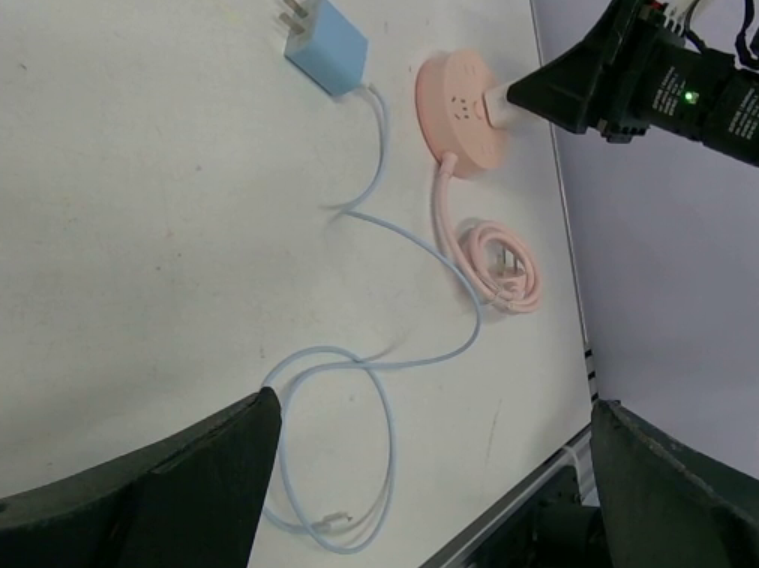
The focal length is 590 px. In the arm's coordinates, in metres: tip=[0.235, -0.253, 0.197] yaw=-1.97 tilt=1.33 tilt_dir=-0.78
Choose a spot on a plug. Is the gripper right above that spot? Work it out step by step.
Plug: at (327, 47)
Where the gripper would land: (81, 432)
Error right in the image: about 0.086 m
Error up in the image: about 0.238 m
Image right, in the arm's axes = (cos(yaw), sin(yaw)) = (cos(-1.97), sin(-1.97)) = (-0.389, -0.921)
Image up, in the arm's axes = (-sin(yaw), cos(yaw)) = (0.921, -0.389)
Move = error right * image right + error up * image up = 0.086 * (-0.389, -0.921) + 0.238 * (0.921, -0.389) = (0.186, -0.172) m
New position = tip + move = (0.235, -0.253) + (0.186, -0.172) = (0.421, -0.425) m
Length of the move = sqrt(0.186^2 + (-0.172)^2) = 0.253 m
Lined up (within 0.02 m)? 0.253 >= 0.02, so no
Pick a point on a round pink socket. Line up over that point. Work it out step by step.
Round pink socket: at (453, 81)
Where the gripper would land: (81, 432)
Error right in the image: about 0.214 m
Error up in the image: about 0.293 m
Image right, in the arm's axes = (cos(yaw), sin(yaw)) = (cos(-1.97), sin(-1.97)) = (-0.389, -0.921)
Image up, in the arm's axes = (-sin(yaw), cos(yaw)) = (0.921, -0.389)
Move = error right * image right + error up * image up = 0.214 * (-0.389, -0.921) + 0.293 * (0.921, -0.389) = (0.187, -0.311) m
New position = tip + move = (0.235, -0.253) + (0.187, -0.311) = (0.422, -0.564) m
Length of the move = sqrt(0.187^2 + (-0.311)^2) = 0.363 m
Lined up to begin with (within 0.02 m)? 0.363 >= 0.02, so no
